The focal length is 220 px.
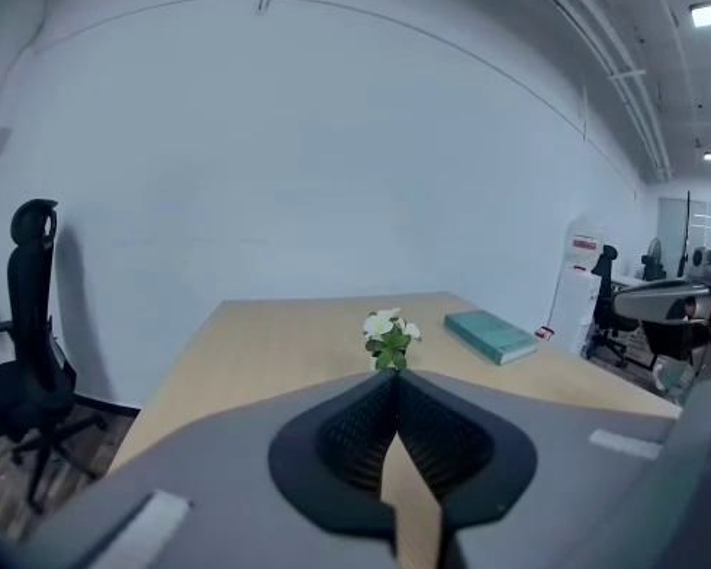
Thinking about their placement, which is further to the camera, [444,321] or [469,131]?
[469,131]

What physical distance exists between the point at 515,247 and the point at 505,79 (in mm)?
1057

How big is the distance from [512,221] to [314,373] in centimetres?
129.9

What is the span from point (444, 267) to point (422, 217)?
0.283m

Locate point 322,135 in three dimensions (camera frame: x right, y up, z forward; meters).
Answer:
(-0.141, 0.565, 0.740)

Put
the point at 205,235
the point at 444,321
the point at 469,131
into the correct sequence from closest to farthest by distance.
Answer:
the point at 444,321 < the point at 205,235 < the point at 469,131

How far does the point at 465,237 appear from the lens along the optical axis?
39.27 inches

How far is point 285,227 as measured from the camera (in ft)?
2.663

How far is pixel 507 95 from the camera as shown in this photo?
0.814 meters

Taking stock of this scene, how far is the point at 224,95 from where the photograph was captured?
609 millimetres

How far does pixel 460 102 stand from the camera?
0.790 m

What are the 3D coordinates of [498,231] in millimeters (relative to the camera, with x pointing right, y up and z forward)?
(795, 294, 1041)

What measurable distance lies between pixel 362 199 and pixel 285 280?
0.446m

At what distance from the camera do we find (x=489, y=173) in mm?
931

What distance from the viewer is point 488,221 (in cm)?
100.6

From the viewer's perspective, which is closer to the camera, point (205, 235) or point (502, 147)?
point (205, 235)

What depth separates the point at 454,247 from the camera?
100.0 centimetres
